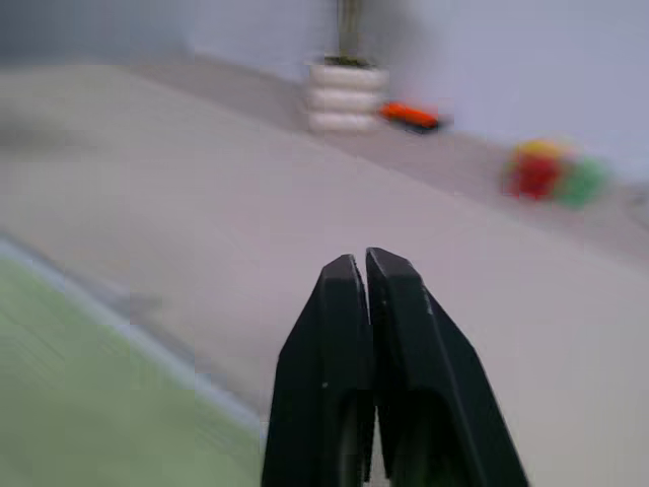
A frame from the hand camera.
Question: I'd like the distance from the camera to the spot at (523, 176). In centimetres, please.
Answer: 40.2 cm

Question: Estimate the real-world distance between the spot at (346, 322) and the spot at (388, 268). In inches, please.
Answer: 0.7 in

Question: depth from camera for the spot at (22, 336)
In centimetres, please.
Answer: 19.4 cm

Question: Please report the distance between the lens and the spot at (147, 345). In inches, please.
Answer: 7.8 in

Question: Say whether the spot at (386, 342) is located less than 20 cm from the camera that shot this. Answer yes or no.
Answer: Yes

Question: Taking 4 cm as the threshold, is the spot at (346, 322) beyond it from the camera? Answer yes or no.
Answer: Yes

